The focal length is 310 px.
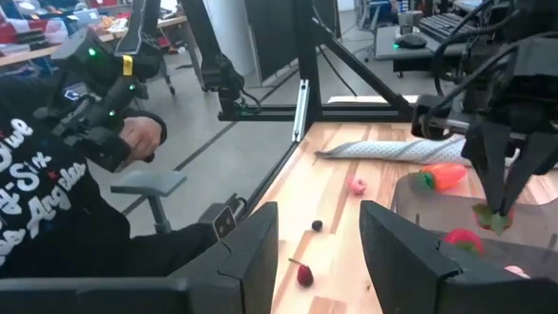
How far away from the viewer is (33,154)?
516mm

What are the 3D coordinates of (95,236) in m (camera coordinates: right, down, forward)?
(-0.377, 0.163, 0.645)

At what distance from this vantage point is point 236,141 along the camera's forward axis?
9.384 feet

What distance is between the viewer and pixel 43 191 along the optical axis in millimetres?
521

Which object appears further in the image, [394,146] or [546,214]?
[394,146]

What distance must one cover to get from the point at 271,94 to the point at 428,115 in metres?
3.388

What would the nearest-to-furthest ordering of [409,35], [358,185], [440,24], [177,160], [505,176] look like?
[505,176]
[358,185]
[409,35]
[440,24]
[177,160]

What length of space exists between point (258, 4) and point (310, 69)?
10.640ft

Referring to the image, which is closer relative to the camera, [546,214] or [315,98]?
[546,214]

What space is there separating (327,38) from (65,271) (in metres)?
0.684

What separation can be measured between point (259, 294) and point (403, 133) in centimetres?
63.4

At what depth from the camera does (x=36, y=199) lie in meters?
0.511

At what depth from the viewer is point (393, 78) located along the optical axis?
1.019m

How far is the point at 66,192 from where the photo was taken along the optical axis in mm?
566

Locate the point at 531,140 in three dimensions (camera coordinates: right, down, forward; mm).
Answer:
(217, -14, 256)

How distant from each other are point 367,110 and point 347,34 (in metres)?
4.625

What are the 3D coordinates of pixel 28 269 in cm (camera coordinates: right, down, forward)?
(-40.1, 18.0, 50.3)

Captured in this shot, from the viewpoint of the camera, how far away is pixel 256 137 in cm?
286.4

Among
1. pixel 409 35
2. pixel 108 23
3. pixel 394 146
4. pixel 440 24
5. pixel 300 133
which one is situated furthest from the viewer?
pixel 108 23

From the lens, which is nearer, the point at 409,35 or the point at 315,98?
the point at 315,98

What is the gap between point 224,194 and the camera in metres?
2.118

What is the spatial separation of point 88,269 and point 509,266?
70.2cm

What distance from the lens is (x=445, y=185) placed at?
0.452 meters
